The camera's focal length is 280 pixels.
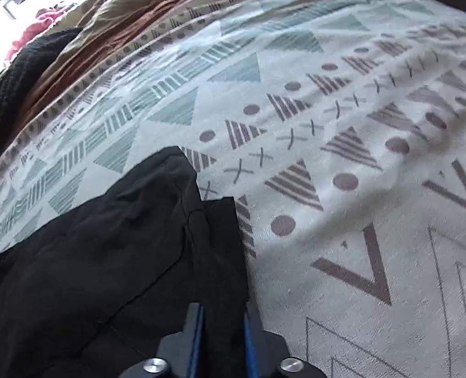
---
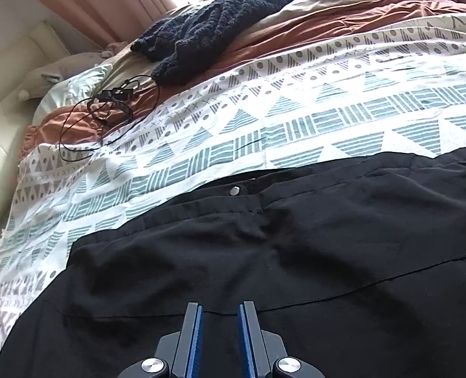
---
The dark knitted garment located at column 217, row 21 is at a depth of 697 millimeters.
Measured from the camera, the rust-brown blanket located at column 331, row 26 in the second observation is 600 millimeters away.
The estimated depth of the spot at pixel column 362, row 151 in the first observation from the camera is 162 millimeters.
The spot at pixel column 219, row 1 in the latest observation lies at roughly 784 millimeters from the camera.
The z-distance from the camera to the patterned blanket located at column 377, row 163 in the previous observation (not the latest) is 152 millimeters.
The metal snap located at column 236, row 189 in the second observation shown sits 292 millimeters from the camera.
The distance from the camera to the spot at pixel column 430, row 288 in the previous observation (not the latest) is 101 millimeters.
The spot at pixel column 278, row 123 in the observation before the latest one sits 211 millimeters from the camera.
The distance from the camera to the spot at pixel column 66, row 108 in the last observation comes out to 821 millimeters.
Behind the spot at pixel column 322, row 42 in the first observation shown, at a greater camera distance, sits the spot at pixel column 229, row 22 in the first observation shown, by 132 millimeters.
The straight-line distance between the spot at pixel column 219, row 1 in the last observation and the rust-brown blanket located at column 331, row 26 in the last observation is 395 millimeters.
